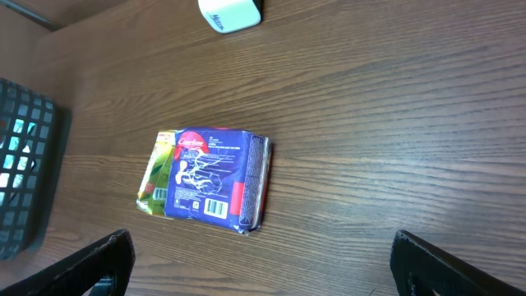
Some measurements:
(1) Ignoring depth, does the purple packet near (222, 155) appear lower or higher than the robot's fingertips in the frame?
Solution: Higher.
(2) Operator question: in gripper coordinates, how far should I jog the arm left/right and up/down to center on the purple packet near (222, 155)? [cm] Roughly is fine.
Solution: Left by 5 centimeters; down by 8 centimeters.
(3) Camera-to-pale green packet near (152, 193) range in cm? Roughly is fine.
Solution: About 38 centimeters.
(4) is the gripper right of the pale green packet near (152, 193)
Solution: Yes.
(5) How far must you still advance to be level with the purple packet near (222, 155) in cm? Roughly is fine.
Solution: About 22 centimeters.
